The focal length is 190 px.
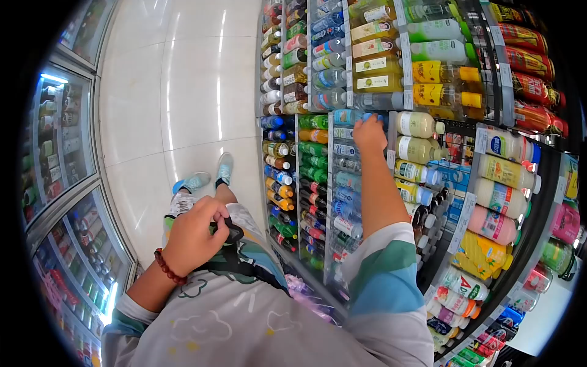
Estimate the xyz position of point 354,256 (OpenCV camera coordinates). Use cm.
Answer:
(8.9, 13.7, 32.7)

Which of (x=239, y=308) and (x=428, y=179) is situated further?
(x=428, y=179)

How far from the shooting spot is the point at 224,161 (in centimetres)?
118.9

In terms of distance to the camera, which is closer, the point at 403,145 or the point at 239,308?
the point at 239,308

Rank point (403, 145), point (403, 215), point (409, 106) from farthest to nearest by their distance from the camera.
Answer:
point (403, 145), point (409, 106), point (403, 215)

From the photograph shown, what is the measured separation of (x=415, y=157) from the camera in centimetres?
42.8

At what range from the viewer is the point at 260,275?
0.32 metres

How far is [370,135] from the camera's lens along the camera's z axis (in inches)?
17.87

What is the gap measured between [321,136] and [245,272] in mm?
635

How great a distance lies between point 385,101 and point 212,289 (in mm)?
650

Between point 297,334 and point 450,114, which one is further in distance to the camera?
point 450,114

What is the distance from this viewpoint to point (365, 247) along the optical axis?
12.20 inches

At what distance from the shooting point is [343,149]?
0.67 metres

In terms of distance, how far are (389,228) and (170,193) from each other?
50.91 inches

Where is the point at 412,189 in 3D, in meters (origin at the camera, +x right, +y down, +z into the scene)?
(0.289, 0.014, 0.459)

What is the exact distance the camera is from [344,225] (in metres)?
0.75

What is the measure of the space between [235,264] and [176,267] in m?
0.12

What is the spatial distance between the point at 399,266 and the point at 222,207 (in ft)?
0.98

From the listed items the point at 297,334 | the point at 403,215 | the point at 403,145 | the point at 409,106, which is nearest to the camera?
the point at 297,334

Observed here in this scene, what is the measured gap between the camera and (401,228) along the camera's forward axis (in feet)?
0.95

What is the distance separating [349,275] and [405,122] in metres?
0.39

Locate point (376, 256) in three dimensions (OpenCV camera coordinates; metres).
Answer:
(0.112, 0.118, 0.274)

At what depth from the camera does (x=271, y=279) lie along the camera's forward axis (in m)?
0.34
